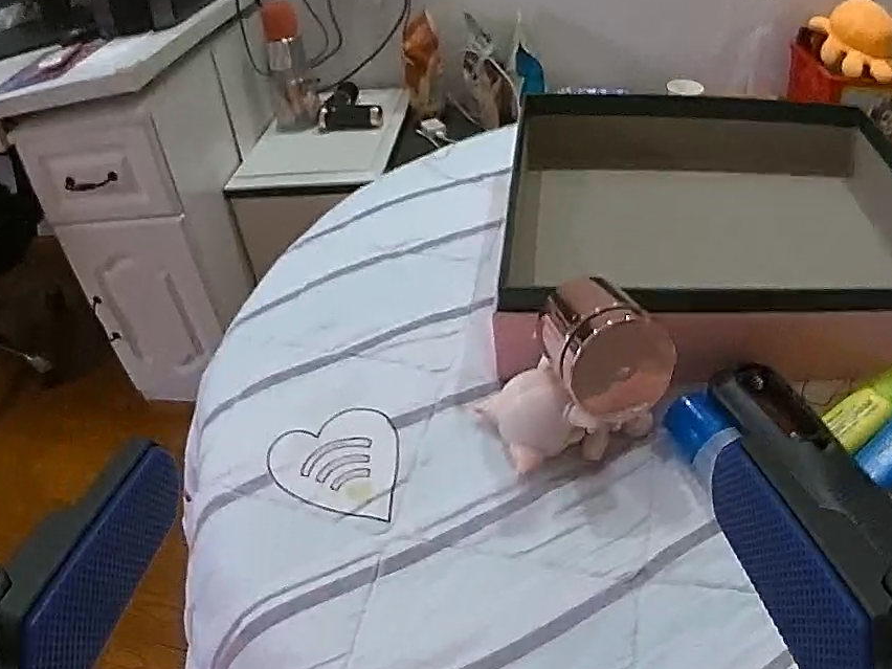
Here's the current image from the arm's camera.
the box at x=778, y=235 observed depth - 0.391 metres
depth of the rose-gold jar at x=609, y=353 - 0.236 metres
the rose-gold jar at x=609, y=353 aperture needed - 0.041 metres
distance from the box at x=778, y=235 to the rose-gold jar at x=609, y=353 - 0.231 metres
